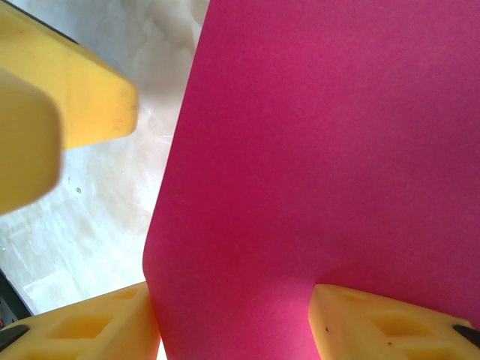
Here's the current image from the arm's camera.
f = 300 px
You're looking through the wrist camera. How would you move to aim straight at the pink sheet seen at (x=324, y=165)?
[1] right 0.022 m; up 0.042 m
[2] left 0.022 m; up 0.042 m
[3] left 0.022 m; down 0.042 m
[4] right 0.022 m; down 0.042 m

1

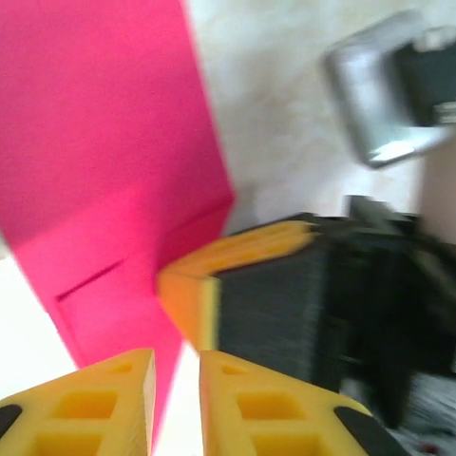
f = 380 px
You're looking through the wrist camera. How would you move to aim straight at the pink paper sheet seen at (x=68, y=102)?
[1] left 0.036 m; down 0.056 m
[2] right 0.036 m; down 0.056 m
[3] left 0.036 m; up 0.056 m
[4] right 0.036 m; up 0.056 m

3

